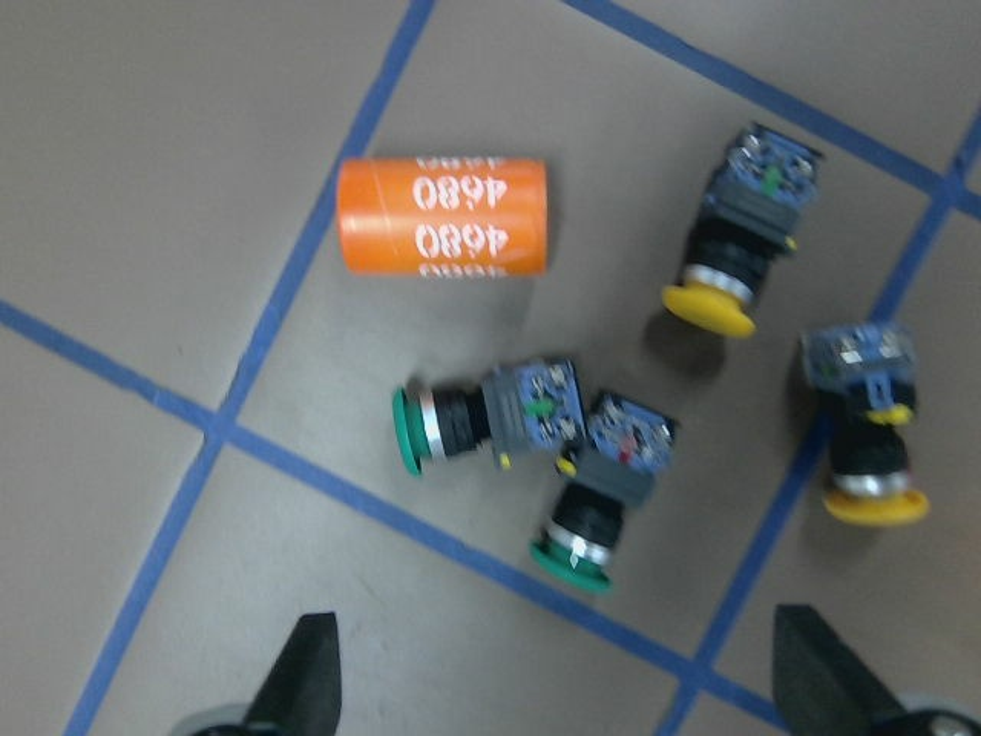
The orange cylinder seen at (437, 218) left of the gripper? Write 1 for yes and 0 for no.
1
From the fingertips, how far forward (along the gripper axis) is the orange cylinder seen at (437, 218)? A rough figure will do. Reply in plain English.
In the pointing direction, the distance still to close between the jaws and the orange cylinder seen at (437, 218) is 5 inches.
